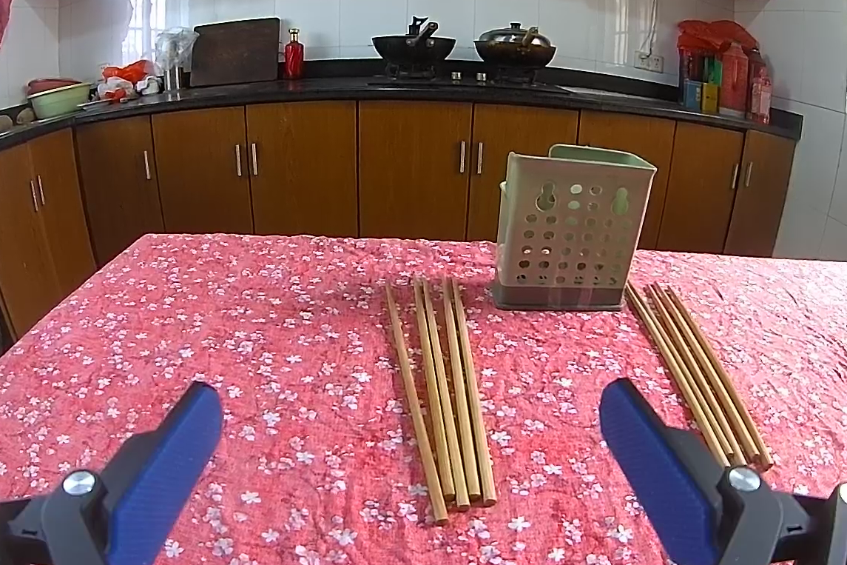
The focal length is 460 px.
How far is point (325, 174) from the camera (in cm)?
151.5
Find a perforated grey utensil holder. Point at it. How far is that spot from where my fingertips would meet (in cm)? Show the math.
Where the fingertips would meet: at (413, 379), depth: about 13.1 cm
Perforated grey utensil holder: at (573, 206), depth: about 37.4 cm
Ahead = object depth - fingertip depth = 37.4 - 13.1 = 24.3 cm
Right of the fingertips: about 13.7 cm
Down from the fingertips: about -8.1 cm
Straight-line distance = sqrt(ahead^2 + right^2 + down^2) = sqrt(24.3^2 + 13.7^2 + (-8.1)^2) = 29.0 cm
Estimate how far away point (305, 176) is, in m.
1.514
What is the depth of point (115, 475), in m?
0.066
